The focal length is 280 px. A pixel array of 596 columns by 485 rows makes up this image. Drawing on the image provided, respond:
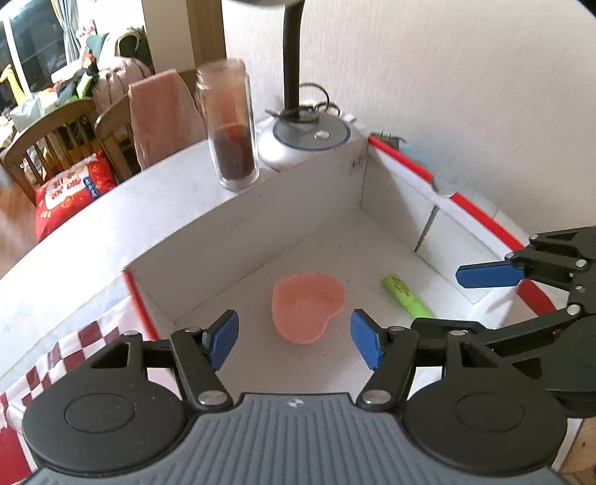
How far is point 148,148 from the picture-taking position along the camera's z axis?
0.692m

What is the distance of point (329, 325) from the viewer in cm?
26.5

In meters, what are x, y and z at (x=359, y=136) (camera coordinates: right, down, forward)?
(0.104, -0.180, 0.415)

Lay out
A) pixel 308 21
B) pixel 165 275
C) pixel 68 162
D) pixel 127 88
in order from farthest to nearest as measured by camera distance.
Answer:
pixel 127 88 > pixel 68 162 > pixel 308 21 > pixel 165 275

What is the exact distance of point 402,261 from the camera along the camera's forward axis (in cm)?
30.8

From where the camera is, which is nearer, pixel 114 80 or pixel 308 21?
pixel 308 21

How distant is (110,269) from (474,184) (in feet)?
2.056

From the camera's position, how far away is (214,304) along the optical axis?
10.86 inches

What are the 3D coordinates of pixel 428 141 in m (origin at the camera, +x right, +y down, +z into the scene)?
(0.267, -0.215, 0.482)

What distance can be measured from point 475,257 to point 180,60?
6.480ft

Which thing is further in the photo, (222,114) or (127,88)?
(127,88)

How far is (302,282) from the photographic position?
0.271m

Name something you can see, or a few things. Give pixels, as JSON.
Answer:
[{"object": "tall clear jar", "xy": [231, 127]}]

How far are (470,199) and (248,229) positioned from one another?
0.361 metres

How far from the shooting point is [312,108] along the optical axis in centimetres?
44.8

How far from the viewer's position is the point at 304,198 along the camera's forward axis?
0.281m

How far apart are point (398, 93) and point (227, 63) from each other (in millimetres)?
361

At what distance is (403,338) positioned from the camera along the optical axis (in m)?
0.093
